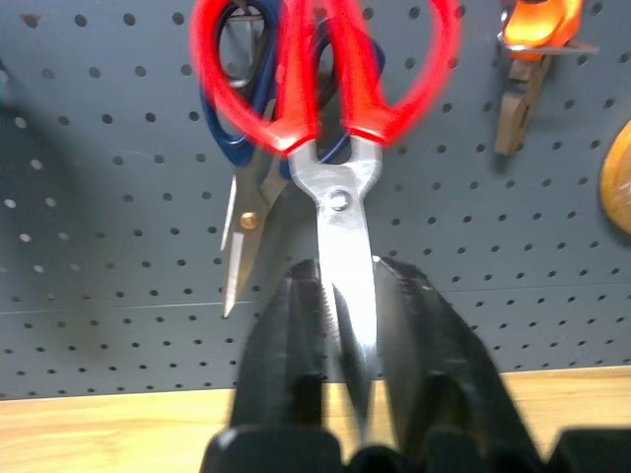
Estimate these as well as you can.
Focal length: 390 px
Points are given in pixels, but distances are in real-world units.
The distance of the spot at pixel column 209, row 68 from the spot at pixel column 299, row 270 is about 8 cm.
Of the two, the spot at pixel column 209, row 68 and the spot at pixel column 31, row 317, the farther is the spot at pixel column 31, row 317.
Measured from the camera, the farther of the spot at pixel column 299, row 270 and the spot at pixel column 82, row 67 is the spot at pixel column 82, row 67.
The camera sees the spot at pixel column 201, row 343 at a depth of 31 cm.
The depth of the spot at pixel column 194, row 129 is 22 cm.
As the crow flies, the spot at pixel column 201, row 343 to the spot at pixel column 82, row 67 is 21 cm.
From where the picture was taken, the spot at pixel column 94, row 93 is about 21 cm away.
